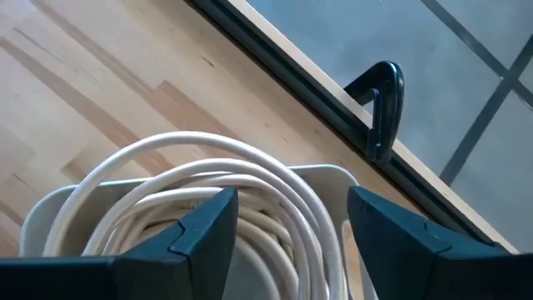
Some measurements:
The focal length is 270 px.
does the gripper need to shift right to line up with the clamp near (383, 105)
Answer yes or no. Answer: Yes
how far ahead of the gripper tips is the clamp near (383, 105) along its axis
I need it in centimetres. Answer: 15.7 cm
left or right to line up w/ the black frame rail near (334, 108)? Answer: Right
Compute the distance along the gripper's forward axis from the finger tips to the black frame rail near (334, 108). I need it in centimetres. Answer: 16.1 cm
